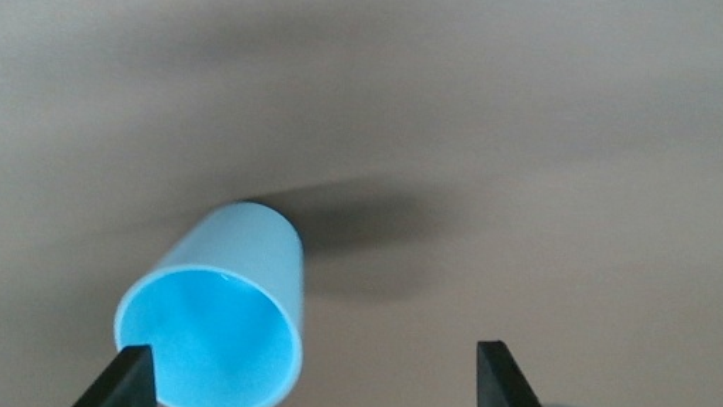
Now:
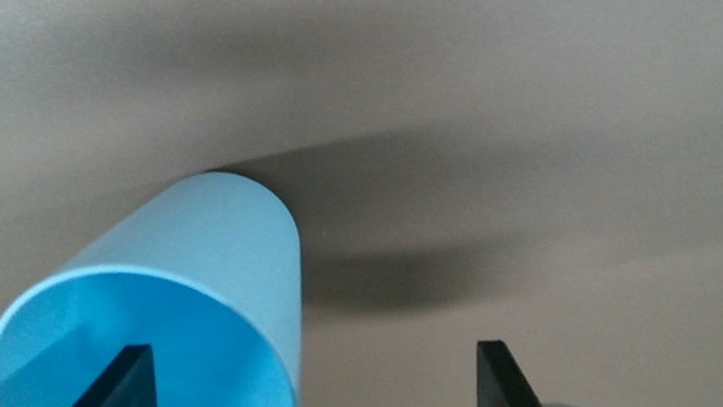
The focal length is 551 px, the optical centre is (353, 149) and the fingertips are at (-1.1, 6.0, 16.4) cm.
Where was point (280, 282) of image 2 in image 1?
[291, 277]
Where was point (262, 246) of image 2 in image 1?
[280, 254]
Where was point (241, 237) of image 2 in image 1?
[267, 248]
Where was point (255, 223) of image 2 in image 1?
[272, 238]
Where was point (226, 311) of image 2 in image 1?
[252, 297]
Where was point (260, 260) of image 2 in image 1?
[279, 263]
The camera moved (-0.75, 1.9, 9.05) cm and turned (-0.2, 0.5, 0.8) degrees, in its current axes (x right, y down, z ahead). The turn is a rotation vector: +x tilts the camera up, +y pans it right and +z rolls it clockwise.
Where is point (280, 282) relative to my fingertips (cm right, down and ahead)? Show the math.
Match in image 1: (291, 277)
Lens distortion: small, but the point shifts too little to triangulate reliably
Depth by eye ~ 15.4 cm
Right of the camera = (x - centre x) * depth / focal length = (280 - 353) * 15.4 / 551 = -2.0 cm
Down from the camera = (y - centre y) * depth / focal length = (282 - 149) * 15.4 / 551 = 3.7 cm
From the fingertips = (right, down, depth) - fingertips = (-2.0, 3.7, 15.4) - (-1.1, 6.0, 16.4) = (-0.9, -2.3, -1.0) cm
Would closing now pinch that exact spot? no
